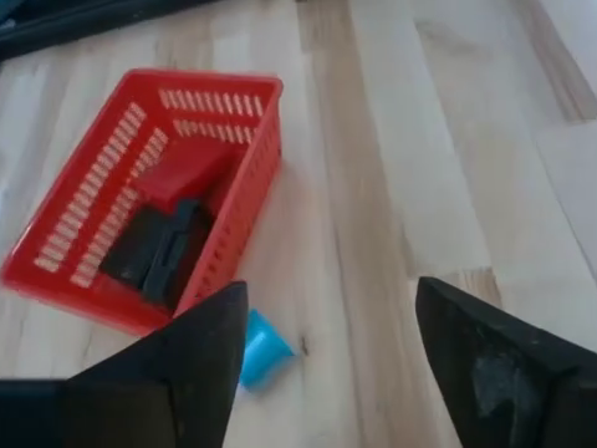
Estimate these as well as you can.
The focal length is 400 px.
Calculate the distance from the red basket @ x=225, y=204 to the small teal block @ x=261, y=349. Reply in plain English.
~7.2 cm
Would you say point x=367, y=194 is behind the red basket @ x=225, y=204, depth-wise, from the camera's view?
yes
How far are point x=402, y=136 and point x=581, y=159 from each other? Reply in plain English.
The distance is about 10.1 cm.
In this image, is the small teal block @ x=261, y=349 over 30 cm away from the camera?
no
